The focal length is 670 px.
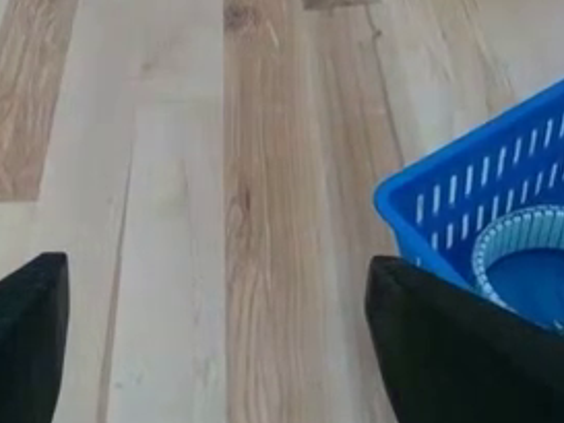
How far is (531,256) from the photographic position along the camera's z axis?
0.274m

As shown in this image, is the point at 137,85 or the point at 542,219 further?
the point at 137,85

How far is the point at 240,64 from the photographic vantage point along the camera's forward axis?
34.3cm

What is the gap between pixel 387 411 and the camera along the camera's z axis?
243 millimetres

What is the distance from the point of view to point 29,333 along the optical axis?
79 mm

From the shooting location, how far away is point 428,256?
0.211 m

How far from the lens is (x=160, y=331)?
10.27 inches

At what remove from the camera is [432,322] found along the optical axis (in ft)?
0.298

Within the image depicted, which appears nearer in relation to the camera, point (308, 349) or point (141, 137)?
point (308, 349)

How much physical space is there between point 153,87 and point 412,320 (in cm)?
26.8

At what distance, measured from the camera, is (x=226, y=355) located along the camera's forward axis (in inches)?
10.03

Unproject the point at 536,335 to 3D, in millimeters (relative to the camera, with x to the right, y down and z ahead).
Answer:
(28, 14, 84)

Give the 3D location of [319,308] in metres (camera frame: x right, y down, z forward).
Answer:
(0.013, 0.037, 0.265)

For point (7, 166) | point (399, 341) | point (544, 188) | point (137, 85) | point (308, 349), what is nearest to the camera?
point (399, 341)

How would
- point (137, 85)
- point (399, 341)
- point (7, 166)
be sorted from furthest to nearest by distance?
point (137, 85) > point (7, 166) > point (399, 341)

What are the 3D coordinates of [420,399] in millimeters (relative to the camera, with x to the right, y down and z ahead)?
(17, 25, 95)

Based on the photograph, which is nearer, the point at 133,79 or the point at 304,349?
the point at 304,349

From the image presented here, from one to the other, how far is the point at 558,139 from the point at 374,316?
0.183 meters

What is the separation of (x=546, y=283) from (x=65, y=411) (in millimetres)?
182

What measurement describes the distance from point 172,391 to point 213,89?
0.506 ft

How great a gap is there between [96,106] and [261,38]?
0.310 ft

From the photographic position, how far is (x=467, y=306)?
91mm

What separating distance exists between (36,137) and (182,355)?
142 millimetres
